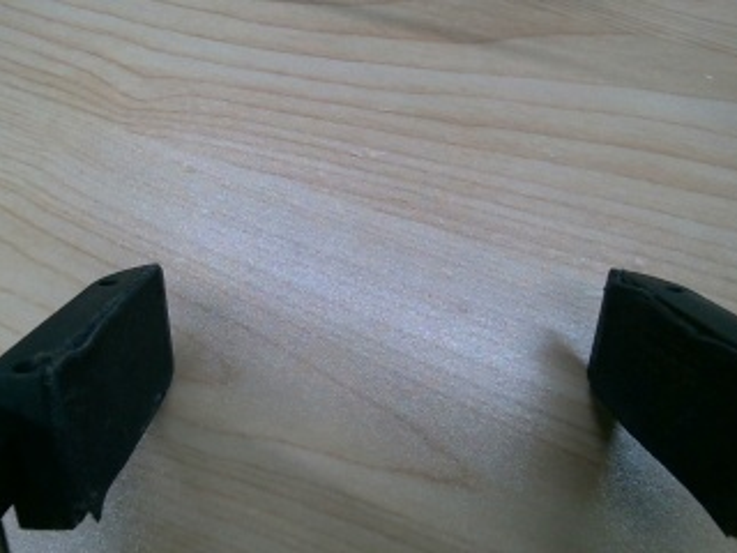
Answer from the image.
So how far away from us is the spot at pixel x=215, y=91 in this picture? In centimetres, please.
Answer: 13.1 centimetres or so.
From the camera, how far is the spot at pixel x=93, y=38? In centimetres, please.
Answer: About 13.8 centimetres from the camera.
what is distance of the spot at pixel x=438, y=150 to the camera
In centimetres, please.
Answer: I'd say 12.6 centimetres.
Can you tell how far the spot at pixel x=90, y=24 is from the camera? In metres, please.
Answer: I'd say 0.141 metres.
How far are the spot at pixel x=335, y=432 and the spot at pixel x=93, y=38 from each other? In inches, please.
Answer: Estimated: 5.1 inches.
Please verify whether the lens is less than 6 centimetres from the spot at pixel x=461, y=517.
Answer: no
